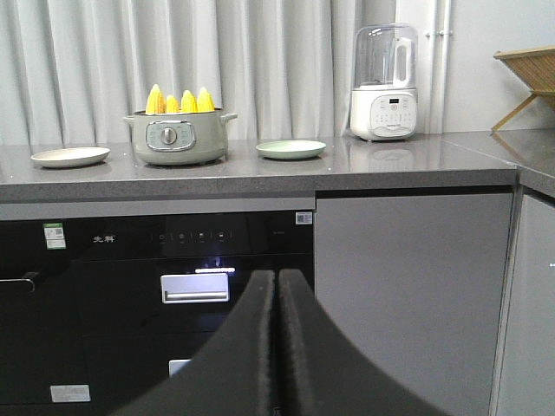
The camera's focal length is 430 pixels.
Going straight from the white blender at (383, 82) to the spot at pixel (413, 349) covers 832 millimeters.
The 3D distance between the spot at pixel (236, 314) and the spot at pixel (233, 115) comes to 1093 millimeters.
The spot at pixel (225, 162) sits 1160 millimeters from the camera.
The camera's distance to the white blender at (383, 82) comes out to 1432 millimeters.
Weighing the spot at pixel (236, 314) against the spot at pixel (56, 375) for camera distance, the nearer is the spot at pixel (236, 314).
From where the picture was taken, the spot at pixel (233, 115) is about 1152 millimeters away.
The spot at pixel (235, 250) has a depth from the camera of 1043 millimeters.
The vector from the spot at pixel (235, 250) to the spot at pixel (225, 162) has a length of 254 millimeters.
